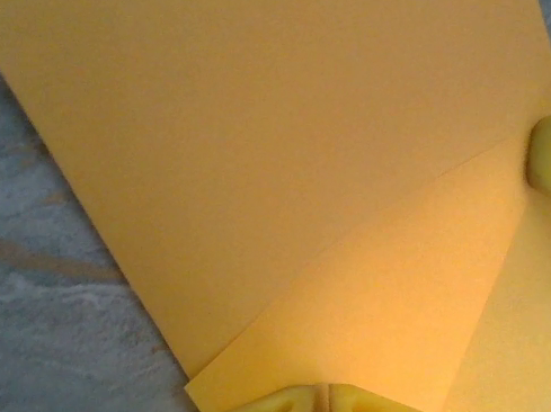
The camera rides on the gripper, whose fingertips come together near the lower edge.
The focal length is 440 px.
what sideways move puts the gripper in line with the paper at <286, 141> (centimetres)?
left: 0.6 cm
Approach-axis distance from fingertips to the paper at <286, 141>, please. (in centimetres)
0.5 cm
